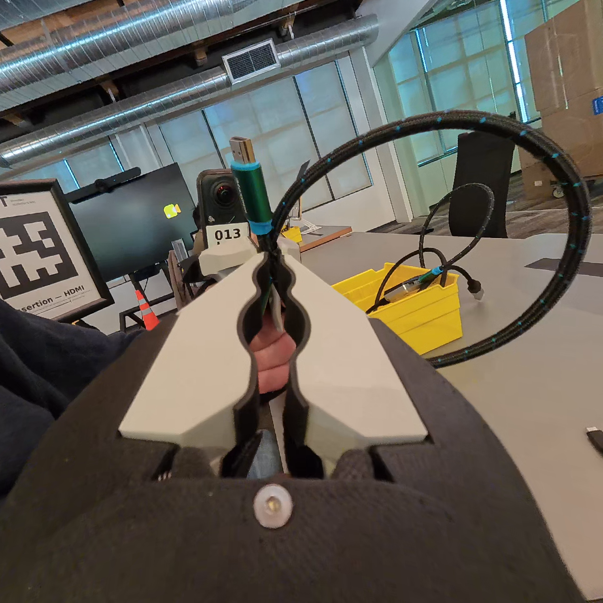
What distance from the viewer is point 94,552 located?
43mm

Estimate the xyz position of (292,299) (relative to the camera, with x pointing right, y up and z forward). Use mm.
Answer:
(-4, 1, 103)

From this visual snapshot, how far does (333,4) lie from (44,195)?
546.7 centimetres

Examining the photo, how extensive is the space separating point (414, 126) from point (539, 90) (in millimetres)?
4430

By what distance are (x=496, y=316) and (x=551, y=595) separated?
577 millimetres

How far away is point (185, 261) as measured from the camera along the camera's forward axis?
21.5cm

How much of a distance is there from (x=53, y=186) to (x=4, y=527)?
2.784ft

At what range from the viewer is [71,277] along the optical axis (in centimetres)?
66.7

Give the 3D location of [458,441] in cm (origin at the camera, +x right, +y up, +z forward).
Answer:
(3.0, -2.7, 6.8)

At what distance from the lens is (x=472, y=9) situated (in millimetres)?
4744

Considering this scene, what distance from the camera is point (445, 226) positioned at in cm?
420.8

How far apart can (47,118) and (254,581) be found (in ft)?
18.62

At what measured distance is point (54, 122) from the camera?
3.90 metres

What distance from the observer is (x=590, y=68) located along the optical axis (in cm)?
284.1

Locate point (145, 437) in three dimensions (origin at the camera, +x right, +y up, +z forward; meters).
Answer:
(-0.031, -0.027, 0.062)

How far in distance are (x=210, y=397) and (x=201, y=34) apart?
3.85m

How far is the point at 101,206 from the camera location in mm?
3369

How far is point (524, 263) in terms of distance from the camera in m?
0.71
